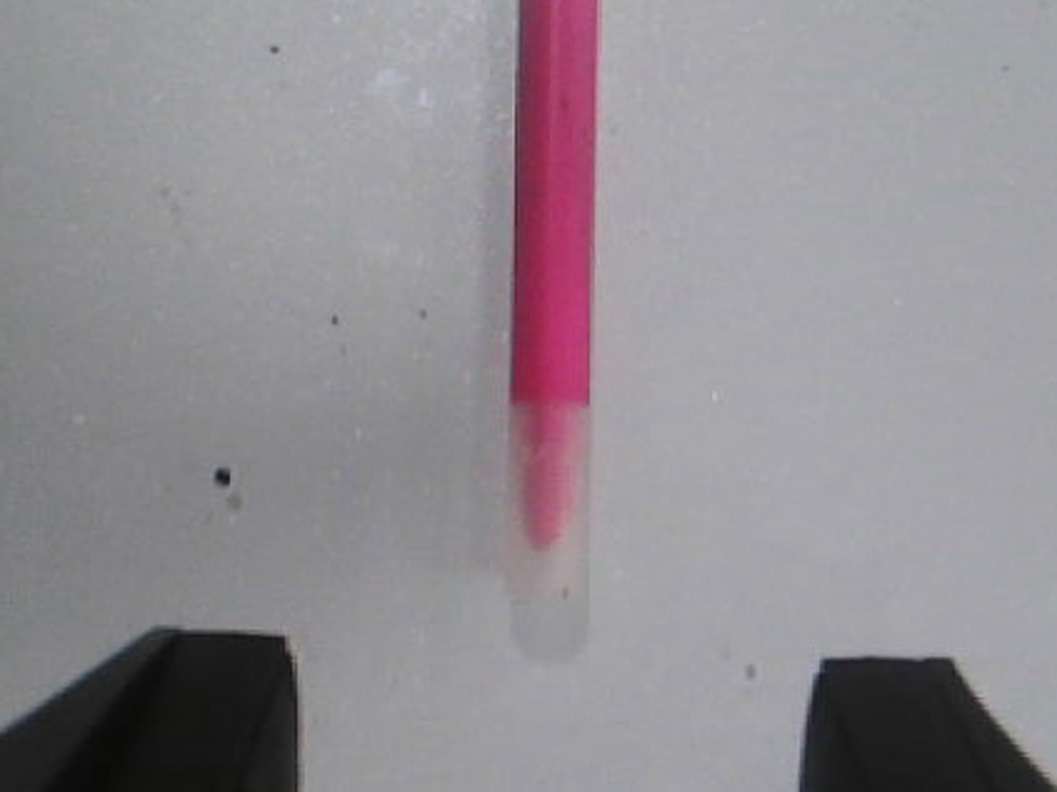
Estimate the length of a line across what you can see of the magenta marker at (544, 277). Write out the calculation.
Real span ≈ 1.4 cm
Edge pixels: (515, 277), (590, 279)
Apparent span = sqrt((590 - 515)^2 + (279 - 277)^2) = 75 px
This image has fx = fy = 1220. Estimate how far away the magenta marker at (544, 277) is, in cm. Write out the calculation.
Depth = focal length * real span / apparent span = 1220 * 1.4 / 75 = 22.8 cm
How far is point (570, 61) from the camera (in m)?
0.233
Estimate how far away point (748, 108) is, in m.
0.246
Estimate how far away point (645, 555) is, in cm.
23.5
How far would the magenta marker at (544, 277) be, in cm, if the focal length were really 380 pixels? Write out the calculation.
Depth = focal length * real span / apparent span = 380 * 1.4 / 75 = 7.1 cm
